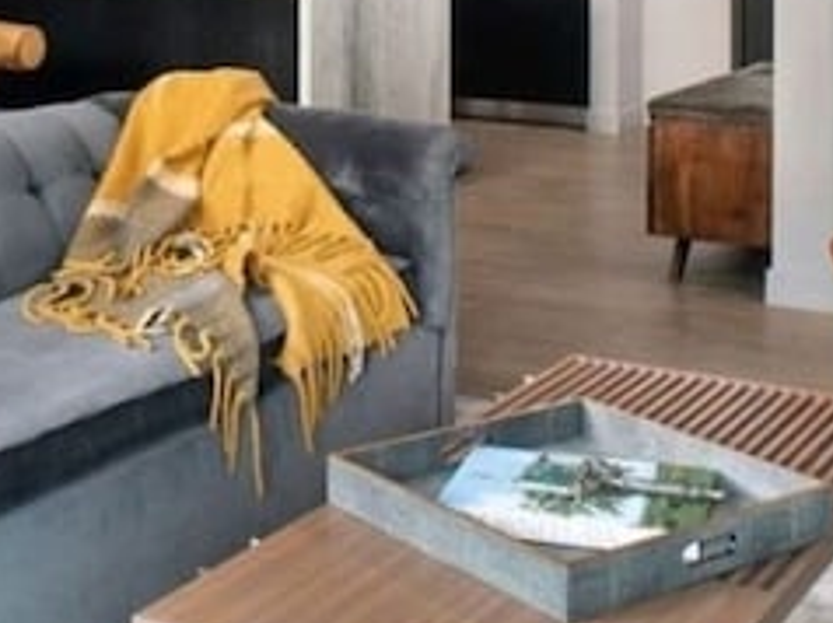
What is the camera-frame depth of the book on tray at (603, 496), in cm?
236.7
